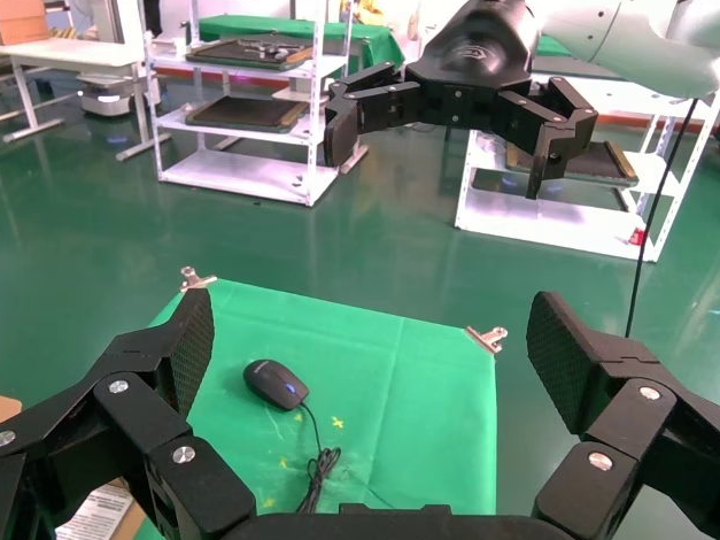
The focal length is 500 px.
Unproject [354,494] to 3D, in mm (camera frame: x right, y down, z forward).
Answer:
(-7, 267, 590)

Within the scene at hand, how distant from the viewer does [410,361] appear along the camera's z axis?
0.78 m

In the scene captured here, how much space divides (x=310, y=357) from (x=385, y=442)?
0.604 feet

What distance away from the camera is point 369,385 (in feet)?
2.40

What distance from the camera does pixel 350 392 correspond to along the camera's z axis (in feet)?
2.37

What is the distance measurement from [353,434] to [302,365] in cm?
14.5

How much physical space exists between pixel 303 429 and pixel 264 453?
6.0cm

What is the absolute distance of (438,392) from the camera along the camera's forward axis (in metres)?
0.73

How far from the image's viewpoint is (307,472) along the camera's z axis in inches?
23.94

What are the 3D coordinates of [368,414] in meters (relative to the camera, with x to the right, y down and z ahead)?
(0.010, 0.200, 0.689)

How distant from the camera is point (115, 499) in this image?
0.57 metres

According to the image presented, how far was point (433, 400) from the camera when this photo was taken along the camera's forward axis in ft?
2.35

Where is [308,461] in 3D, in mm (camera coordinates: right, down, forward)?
(-65, 241, 623)

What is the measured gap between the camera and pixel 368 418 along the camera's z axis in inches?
26.85

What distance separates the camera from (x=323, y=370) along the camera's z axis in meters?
0.75
